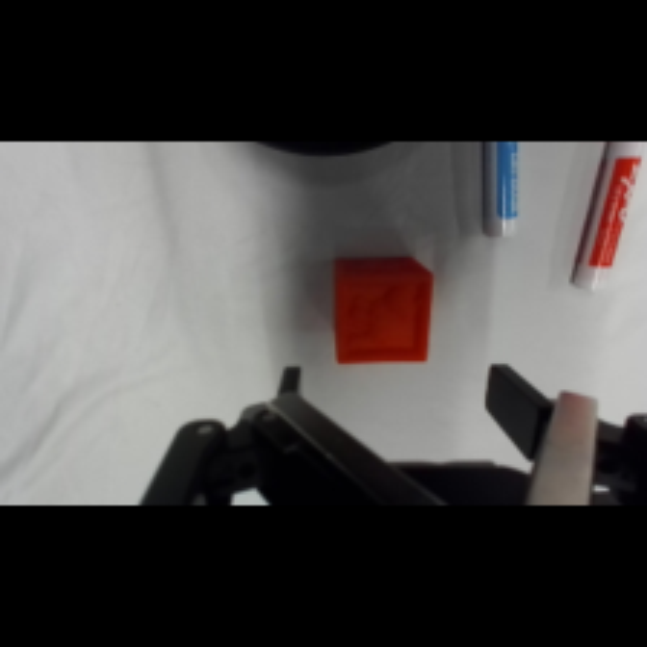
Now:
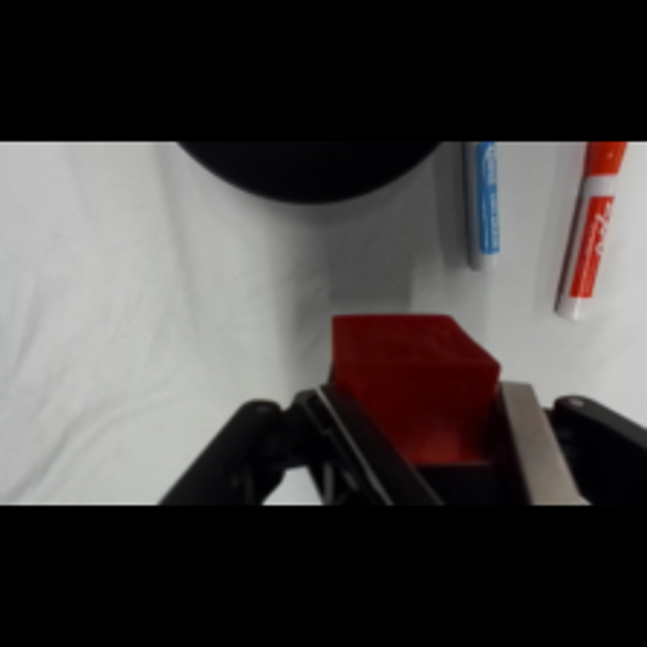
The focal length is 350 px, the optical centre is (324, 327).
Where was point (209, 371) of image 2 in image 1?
[209, 342]
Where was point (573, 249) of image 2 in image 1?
[594, 215]
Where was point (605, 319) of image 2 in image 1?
[622, 291]
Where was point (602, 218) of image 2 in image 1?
[627, 181]
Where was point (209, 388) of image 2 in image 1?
[209, 360]
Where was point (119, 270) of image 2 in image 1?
[113, 232]
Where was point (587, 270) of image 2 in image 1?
[608, 238]
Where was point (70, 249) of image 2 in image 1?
[59, 209]
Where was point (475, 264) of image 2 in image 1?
[490, 230]
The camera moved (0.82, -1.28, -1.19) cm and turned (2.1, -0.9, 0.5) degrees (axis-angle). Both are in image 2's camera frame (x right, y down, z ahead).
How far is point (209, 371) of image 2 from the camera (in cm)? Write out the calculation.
Same point in image 1: (209, 342)
Lens distortion: small
Without the rotation = (209, 342) rotated by (-2.1, 0.9, -0.5) degrees = (215, 356)
Shift in y = 356 - 371 = -15 px
Pixels from centre = 356 - 327 = 29 px
Depth = (focal length × move down - pixels from centre × move ahead) / shift = (350 × (-1.28) - 29 × (-1.19)) / (-15) = (-448 - (-34.51)) / (-15) = -413.49 / (-15) = 27.6 cm
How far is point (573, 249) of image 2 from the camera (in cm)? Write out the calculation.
Same point in image 1: (594, 215)
Lens distortion: small
Without the rotation = (594, 215) rotated by (-2.1, 0.9, -0.5) degrees = (599, 225)
Shift in x = 599 - 573 = 26 px
Pixels from centre = 599 - 324 = 275 px
Depth = (focal length × move right - pixels from centre × move ahead) / shift = (350 × 0.82 - 275 × (-1.19)) / 26 = (287 - (-327.25)) / 26 = 614.25 / 26 = 23.6 cm
